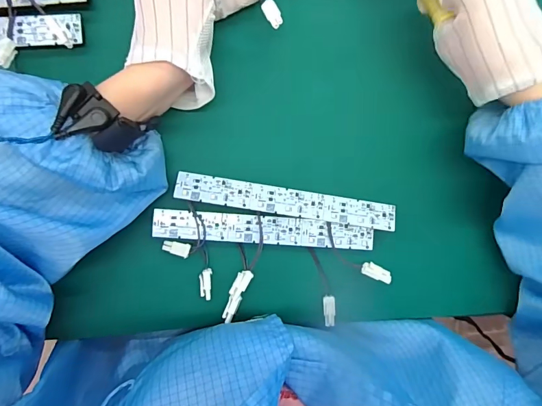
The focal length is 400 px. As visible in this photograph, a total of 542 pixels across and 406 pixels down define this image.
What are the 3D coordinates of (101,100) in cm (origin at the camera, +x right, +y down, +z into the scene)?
(-11.6, -7.1, 27.8)

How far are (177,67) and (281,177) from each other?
125 millimetres

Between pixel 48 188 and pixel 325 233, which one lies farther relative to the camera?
pixel 325 233

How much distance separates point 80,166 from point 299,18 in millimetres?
207

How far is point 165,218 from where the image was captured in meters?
0.346

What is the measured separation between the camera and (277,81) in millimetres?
338

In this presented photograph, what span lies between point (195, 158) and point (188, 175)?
0.016 m

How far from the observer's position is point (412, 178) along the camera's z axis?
1.147ft

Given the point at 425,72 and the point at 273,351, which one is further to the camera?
the point at 425,72

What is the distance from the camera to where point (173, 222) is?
34.6 cm

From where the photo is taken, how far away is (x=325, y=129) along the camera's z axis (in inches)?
13.85

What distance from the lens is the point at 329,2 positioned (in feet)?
1.063

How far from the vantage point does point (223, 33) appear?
0.330m

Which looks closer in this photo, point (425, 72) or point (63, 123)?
point (63, 123)

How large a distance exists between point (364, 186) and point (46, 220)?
0.253 metres

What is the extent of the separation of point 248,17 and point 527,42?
208 millimetres

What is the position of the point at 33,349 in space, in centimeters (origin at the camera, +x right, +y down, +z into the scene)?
(-18.9, 11.7, 32.4)

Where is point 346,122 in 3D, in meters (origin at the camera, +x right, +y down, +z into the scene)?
(0.068, -0.072, 0.352)

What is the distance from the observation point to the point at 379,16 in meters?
0.326

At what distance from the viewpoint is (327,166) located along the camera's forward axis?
0.355 m

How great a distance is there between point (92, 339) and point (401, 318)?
296 mm
